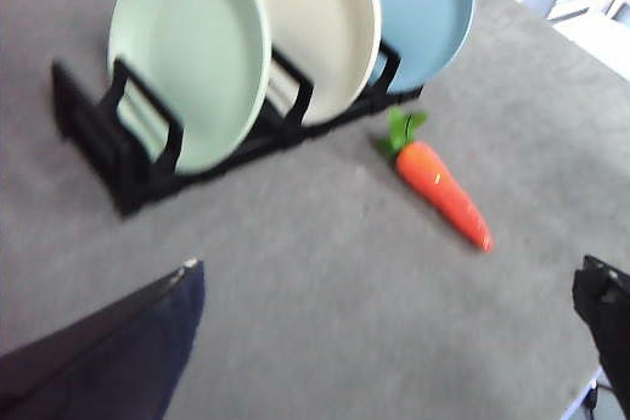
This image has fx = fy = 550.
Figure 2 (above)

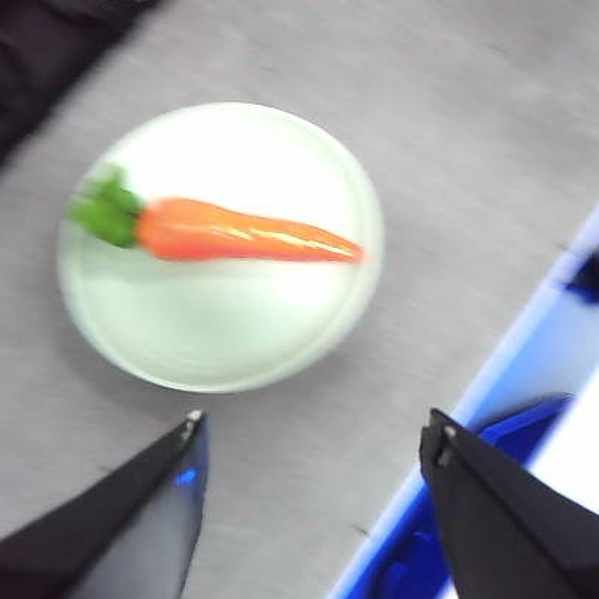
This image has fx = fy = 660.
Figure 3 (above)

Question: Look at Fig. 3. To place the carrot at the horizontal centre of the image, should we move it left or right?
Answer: right

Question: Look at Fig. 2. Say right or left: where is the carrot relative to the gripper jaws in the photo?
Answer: right

